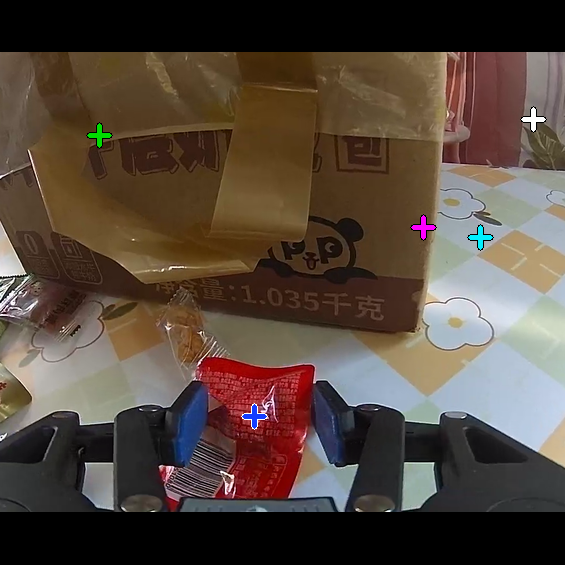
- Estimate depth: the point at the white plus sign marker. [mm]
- around 566 millimeters
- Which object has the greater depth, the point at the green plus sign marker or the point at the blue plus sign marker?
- the point at the green plus sign marker
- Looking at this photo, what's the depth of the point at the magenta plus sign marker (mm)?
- around 153 millimeters
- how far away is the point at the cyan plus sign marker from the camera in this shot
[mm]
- around 256 millimeters
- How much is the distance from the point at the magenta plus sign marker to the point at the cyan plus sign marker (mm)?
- around 133 millimeters
